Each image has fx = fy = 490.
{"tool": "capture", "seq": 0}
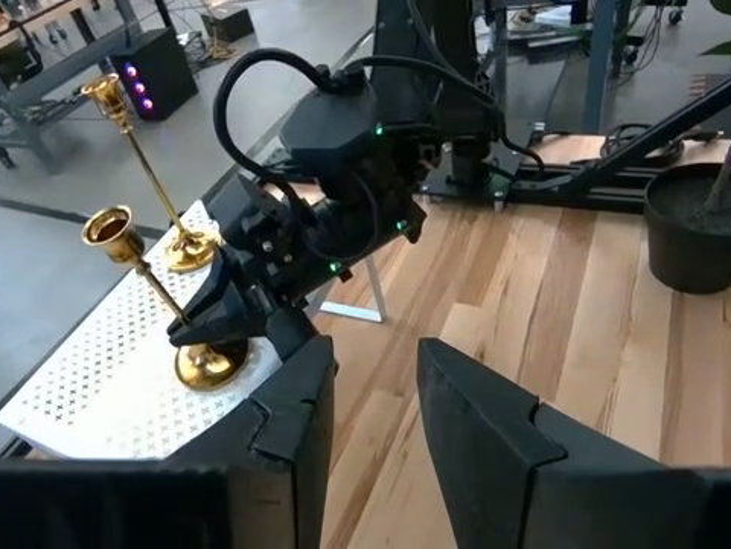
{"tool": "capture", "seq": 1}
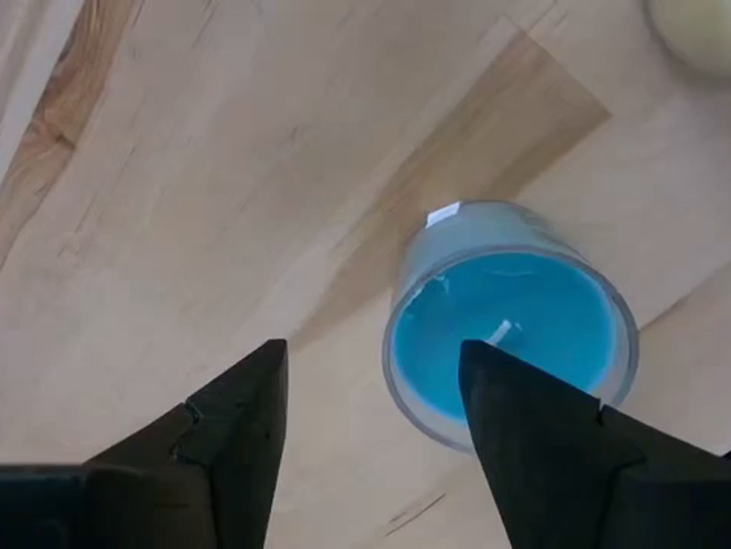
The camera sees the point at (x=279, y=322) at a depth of 0.16 meters.
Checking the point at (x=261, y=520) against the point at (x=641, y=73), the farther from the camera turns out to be the point at (x=641, y=73).
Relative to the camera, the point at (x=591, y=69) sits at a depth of 0.12 meters.
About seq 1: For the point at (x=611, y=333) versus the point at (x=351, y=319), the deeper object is the point at (x=351, y=319).
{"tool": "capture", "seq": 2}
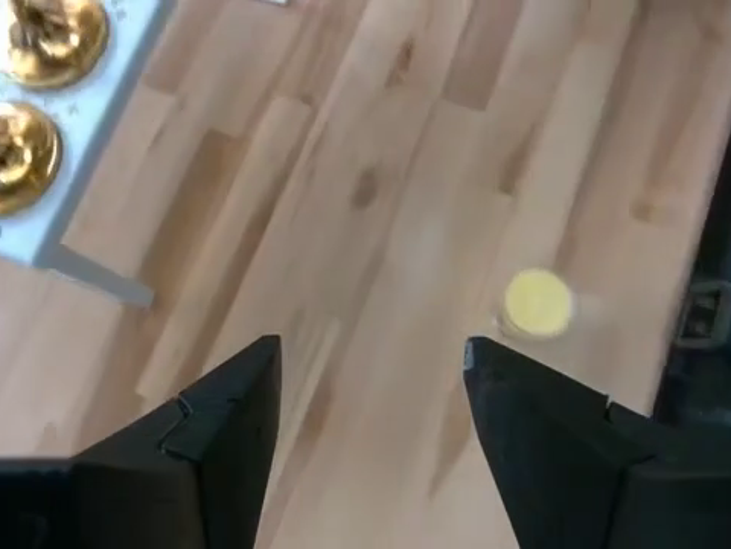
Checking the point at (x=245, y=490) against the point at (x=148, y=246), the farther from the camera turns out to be the point at (x=148, y=246).
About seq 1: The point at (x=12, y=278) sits 0.16 meters from the camera.
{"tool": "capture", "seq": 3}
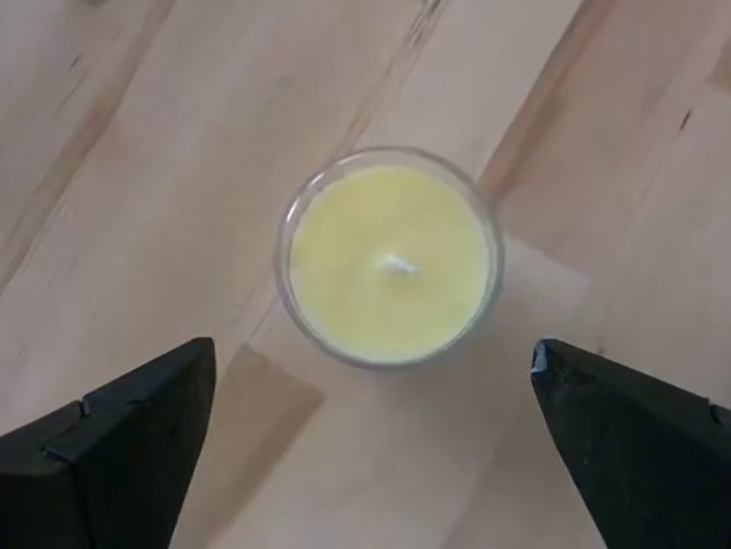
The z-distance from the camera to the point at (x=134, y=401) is 0.07 meters.
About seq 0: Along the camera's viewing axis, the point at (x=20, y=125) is 3.06 meters out.
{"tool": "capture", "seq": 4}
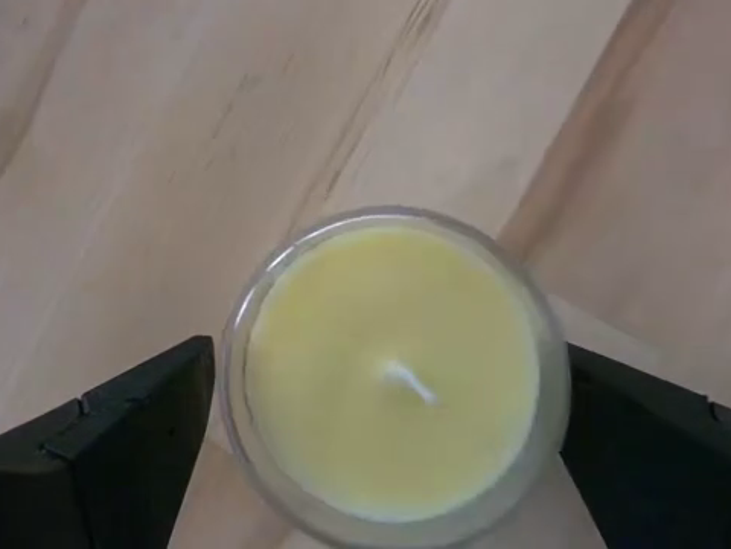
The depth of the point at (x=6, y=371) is 0.12 meters.
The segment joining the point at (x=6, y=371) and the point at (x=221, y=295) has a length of 0.06 meters.
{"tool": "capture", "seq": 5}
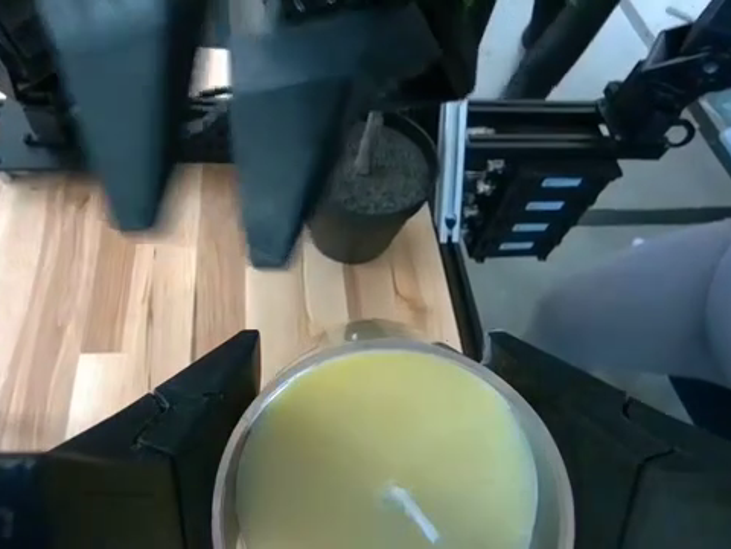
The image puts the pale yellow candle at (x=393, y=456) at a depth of 0.07 meters.
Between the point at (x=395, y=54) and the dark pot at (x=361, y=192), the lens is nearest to the point at (x=395, y=54).
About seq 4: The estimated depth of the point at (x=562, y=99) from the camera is 0.12 meters.
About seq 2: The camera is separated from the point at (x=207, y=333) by 0.39 meters.
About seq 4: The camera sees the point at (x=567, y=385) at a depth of 0.09 meters.
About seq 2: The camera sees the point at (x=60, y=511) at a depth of 0.03 meters.
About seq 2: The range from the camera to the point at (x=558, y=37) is 0.44 meters.
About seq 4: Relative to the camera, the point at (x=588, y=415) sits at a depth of 0.09 meters.
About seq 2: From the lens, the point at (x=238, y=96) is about 0.44 meters away.
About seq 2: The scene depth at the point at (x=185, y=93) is 0.44 meters.
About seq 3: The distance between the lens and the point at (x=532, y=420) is 0.15 meters.
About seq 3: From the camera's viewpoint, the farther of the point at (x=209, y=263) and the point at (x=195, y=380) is the point at (x=209, y=263).
